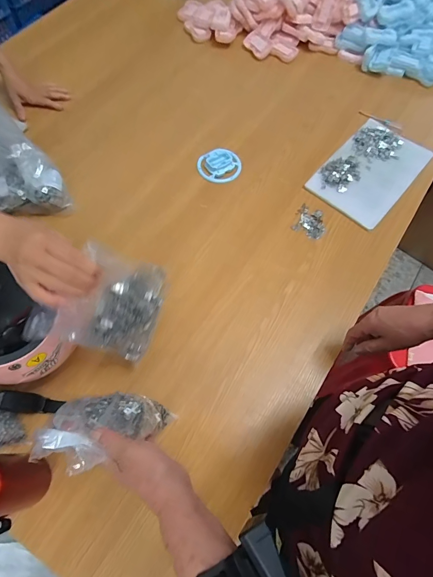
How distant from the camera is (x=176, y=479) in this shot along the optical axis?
0.329 metres

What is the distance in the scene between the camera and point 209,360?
2.010 ft

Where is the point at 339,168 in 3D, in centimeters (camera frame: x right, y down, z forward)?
(29.8, -28.3, 84.2)

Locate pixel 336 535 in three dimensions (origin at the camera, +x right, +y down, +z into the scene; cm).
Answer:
(10.7, 22.1, 27.5)

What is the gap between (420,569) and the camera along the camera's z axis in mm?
184

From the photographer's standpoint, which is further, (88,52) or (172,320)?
(88,52)

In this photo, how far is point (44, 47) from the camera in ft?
3.227

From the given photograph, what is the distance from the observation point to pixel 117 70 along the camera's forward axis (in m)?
1.030

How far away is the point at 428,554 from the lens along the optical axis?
0.610ft

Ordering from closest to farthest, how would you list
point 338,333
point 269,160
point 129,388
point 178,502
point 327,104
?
point 178,502 < point 129,388 < point 338,333 < point 269,160 < point 327,104

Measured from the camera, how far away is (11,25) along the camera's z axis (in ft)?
7.085

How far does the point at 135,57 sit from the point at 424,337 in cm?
108.0

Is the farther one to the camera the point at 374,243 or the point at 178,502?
the point at 374,243

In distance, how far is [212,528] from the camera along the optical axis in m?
0.308

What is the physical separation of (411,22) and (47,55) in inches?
39.97

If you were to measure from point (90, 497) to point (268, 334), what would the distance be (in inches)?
16.90

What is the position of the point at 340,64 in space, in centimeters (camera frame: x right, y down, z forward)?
(36.2, -64.5, 104.6)

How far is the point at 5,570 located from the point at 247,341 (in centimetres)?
71.9

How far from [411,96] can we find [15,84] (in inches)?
42.63

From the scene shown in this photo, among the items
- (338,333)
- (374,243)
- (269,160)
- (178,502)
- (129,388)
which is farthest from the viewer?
(269,160)

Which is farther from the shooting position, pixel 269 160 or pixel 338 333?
pixel 269 160

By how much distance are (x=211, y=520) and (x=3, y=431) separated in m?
0.380

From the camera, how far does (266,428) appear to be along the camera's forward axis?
56.6 cm
